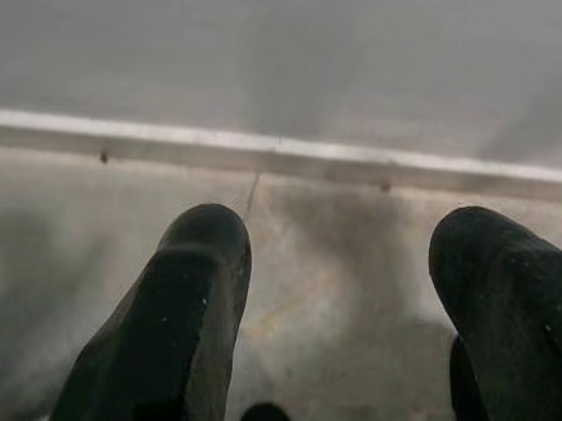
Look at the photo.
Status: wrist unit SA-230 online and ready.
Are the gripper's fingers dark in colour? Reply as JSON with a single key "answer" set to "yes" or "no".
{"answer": "yes"}
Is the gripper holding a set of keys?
No, there is nothing between its fingers.
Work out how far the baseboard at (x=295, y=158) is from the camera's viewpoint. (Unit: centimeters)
64.5
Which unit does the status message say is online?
SA-230
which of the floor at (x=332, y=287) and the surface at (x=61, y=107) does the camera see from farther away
floor at (x=332, y=287)
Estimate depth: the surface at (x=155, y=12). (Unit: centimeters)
39.8
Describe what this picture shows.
Two dark gripper fingers point toward a pale floor where it meets a plain grey wall or panel with a light ledge along its bottom.
